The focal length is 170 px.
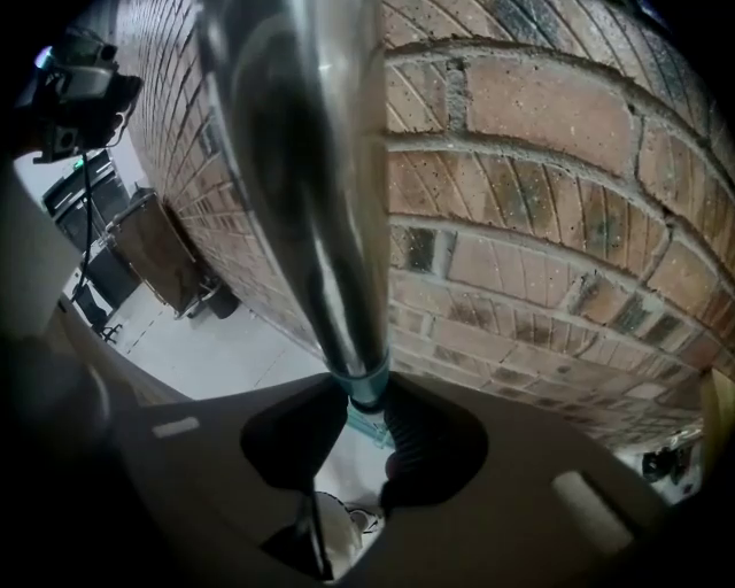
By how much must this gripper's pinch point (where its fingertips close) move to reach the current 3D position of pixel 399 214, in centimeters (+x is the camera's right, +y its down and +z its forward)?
(3.4, -11.8, 3.8)

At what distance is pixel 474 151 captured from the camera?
0.272 feet

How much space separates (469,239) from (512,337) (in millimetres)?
134

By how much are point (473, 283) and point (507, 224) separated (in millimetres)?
64

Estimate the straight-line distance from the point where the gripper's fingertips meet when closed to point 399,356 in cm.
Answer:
27.1

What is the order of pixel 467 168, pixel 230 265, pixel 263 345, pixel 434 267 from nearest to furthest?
pixel 467 168, pixel 434 267, pixel 230 265, pixel 263 345

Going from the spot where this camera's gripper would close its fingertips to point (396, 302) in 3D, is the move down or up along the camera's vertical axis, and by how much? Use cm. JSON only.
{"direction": "up", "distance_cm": 3.4}

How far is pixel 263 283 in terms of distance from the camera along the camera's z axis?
0.512 metres

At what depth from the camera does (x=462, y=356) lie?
0.240 metres

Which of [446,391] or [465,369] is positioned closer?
[446,391]

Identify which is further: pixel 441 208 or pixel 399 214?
pixel 399 214

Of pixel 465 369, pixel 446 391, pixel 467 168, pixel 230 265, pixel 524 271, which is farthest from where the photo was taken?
pixel 230 265

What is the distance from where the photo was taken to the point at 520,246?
0.105m

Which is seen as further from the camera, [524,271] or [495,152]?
[524,271]

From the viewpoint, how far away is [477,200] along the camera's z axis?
10.4 centimetres

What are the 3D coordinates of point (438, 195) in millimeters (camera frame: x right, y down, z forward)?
(53, -70, 116)

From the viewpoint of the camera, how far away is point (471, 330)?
19.2 cm

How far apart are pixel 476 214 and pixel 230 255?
0.735 meters

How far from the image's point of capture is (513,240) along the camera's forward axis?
10.6cm

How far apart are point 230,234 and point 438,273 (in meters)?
0.531

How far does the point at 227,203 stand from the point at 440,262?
423 mm

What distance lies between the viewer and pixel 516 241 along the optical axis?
0.105 meters

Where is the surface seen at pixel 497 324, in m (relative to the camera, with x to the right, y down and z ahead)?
(0.144, 0.040, 0.165)

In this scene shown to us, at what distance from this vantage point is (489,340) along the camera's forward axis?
0.613ft

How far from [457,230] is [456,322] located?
11.8 cm

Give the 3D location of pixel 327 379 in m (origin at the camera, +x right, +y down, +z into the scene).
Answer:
(-0.021, 0.048, 0.084)

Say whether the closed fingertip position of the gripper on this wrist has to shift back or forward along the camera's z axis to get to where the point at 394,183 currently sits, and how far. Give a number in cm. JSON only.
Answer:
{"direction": "forward", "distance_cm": 2.0}
